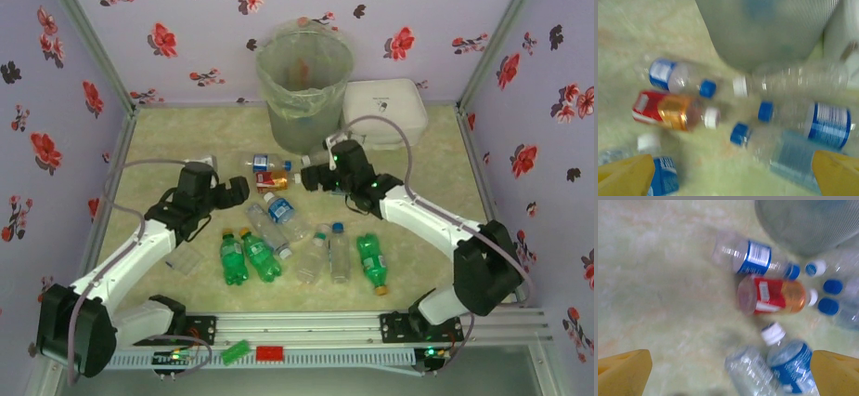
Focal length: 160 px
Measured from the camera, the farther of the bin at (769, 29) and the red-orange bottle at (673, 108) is the red-orange bottle.
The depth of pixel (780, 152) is 18.7cm.
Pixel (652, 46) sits 38.2cm from the camera.
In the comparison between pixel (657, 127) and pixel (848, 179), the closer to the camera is pixel (848, 179).
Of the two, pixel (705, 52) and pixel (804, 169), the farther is pixel (705, 52).
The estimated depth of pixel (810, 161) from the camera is 17.6cm.
